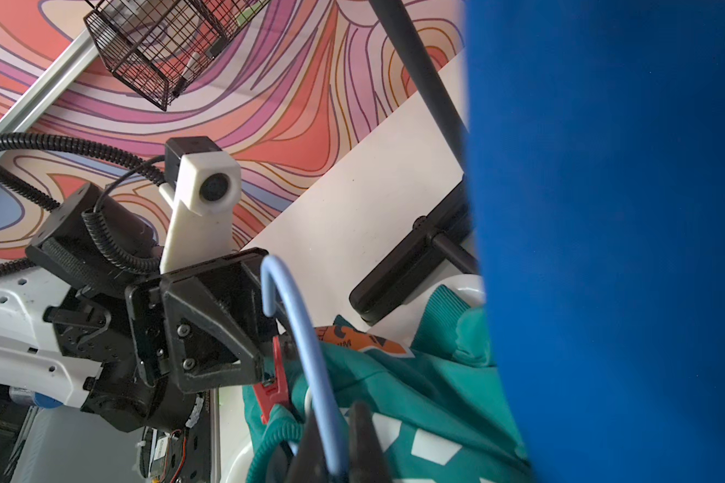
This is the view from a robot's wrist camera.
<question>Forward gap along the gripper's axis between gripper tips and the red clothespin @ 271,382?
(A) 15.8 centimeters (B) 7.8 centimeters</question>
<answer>B</answer>
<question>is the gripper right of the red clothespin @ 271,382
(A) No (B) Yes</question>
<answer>B</answer>
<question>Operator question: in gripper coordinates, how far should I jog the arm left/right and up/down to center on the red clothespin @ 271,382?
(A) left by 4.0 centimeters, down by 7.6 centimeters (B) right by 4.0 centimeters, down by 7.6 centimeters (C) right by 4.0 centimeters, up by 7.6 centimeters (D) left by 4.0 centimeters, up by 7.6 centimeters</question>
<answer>A</answer>
